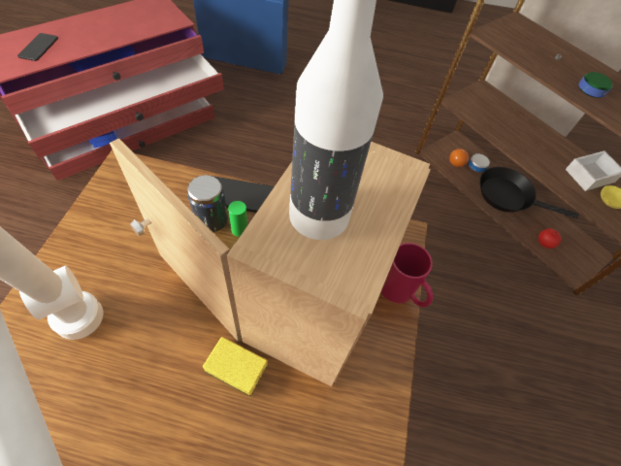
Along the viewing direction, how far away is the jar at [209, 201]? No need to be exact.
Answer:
758 millimetres
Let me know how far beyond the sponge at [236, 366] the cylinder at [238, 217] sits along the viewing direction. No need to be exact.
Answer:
116 millimetres
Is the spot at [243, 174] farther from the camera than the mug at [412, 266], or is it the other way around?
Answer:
the spot at [243, 174]
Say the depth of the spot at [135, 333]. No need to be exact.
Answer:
718 millimetres
